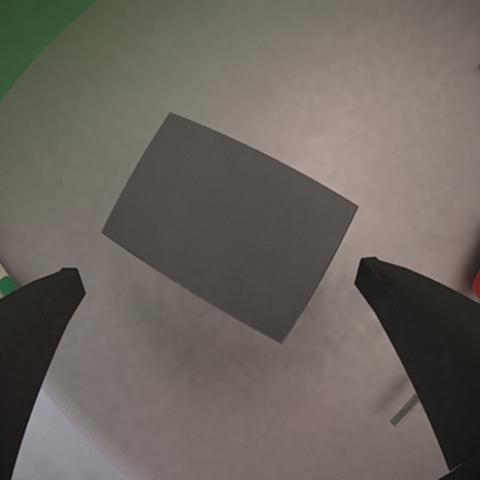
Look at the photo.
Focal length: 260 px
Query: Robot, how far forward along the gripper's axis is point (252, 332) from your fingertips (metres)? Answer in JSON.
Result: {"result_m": 0.013}
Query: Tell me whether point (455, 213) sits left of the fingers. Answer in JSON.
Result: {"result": false}
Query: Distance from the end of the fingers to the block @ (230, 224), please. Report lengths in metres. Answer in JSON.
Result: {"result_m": 0.025}
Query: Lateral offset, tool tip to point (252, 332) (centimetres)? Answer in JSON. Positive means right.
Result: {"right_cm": 1.5}
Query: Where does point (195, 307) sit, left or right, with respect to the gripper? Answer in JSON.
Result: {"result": "left"}
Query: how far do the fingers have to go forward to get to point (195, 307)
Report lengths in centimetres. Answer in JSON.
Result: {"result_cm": 2.3}
